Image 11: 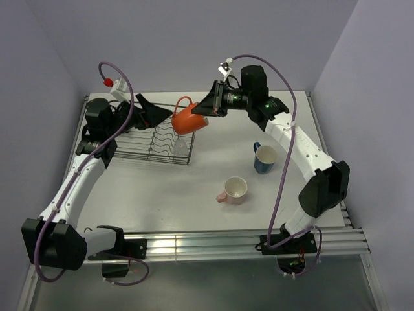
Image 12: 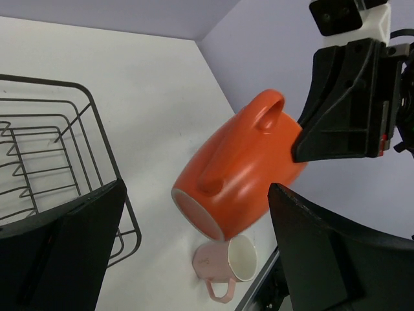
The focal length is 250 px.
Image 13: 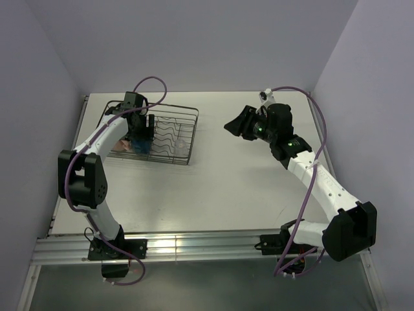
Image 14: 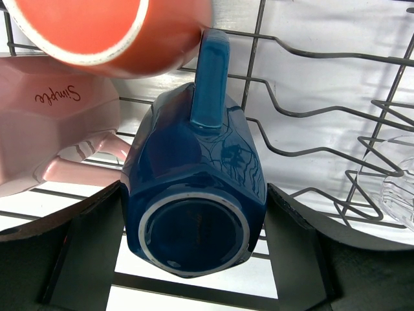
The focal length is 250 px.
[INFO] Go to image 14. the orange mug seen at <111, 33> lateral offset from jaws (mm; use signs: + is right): -30
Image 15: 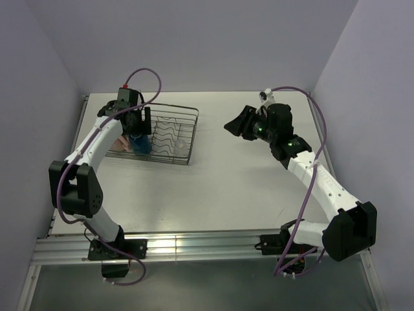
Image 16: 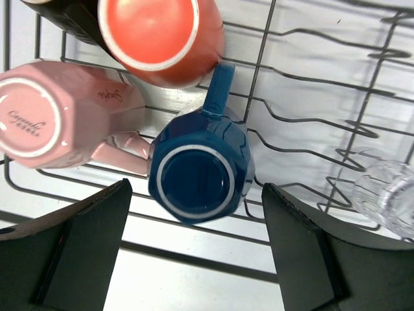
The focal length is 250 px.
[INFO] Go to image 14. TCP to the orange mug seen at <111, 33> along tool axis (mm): 13
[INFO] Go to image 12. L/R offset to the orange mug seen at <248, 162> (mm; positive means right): 36
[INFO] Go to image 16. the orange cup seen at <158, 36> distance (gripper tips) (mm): 89
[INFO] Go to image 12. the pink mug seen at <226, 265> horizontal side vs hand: right
